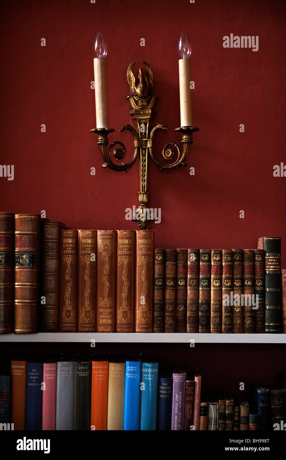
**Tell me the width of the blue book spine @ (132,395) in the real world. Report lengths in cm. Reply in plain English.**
For the blue book spine @ (132,395), the width is 3 centimetres.

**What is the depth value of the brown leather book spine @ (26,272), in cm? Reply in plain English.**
From the lens, the brown leather book spine @ (26,272) is about 141 centimetres away.

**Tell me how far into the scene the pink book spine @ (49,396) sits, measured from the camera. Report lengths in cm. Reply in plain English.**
The distance between the lens and the pink book spine @ (49,396) is 142 centimetres.

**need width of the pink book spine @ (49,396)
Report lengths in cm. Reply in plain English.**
To grasp the pink book spine @ (49,396), the gripper must open about 3 centimetres.

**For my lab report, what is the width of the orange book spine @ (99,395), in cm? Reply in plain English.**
The orange book spine @ (99,395) has a width of 3 centimetres.

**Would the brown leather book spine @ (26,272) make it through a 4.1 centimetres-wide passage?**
Nope.

